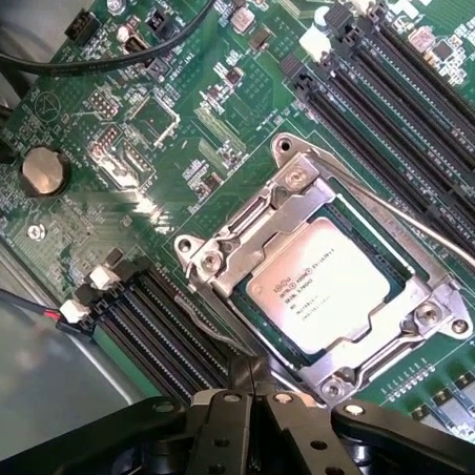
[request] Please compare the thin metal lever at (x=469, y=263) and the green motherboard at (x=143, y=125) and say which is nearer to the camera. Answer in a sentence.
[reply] Of the thin metal lever at (x=469, y=263) and the green motherboard at (x=143, y=125), the shallower in depth is the thin metal lever.
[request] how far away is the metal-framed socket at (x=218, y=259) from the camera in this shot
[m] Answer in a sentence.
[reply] The metal-framed socket at (x=218, y=259) sits 0.164 m from the camera.
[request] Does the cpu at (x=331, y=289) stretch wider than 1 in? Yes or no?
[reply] Yes.
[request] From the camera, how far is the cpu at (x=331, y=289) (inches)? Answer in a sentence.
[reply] The depth of the cpu at (x=331, y=289) is 6.1 in.
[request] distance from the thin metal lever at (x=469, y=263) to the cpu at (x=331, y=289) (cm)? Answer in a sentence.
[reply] The distance of the thin metal lever at (x=469, y=263) from the cpu at (x=331, y=289) is about 4.8 cm.
